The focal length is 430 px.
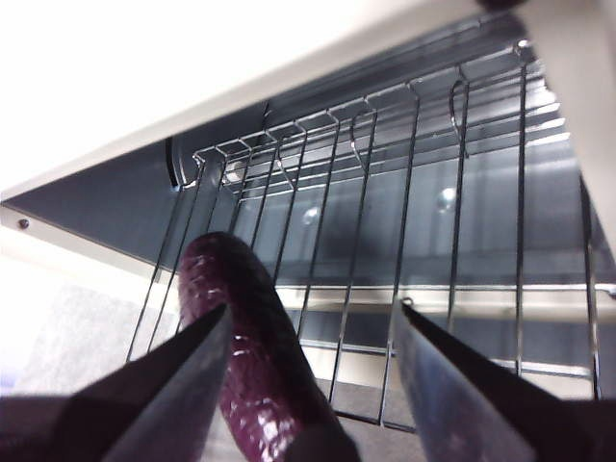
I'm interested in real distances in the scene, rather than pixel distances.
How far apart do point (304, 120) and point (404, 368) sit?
222mm

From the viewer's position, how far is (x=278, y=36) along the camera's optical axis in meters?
0.064

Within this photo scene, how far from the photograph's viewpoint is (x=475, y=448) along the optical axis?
83 millimetres

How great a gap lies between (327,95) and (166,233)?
146mm

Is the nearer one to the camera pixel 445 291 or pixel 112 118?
pixel 112 118

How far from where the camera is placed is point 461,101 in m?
0.249

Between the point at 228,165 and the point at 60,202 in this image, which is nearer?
the point at 60,202

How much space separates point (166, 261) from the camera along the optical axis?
29.6 centimetres

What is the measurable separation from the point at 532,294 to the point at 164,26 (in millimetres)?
187

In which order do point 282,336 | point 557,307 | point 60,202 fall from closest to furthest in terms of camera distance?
point 282,336 < point 557,307 < point 60,202

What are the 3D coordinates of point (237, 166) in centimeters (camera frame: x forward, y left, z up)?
(33.1, 6.0, 4.8)

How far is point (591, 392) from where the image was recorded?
0.163 meters

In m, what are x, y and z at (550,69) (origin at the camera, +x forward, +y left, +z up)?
(0.074, -0.040, 0.027)

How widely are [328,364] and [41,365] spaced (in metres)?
0.416

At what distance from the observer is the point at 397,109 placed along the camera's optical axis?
10.85 inches

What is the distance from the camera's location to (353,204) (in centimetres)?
28.1

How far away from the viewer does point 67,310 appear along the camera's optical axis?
522 millimetres
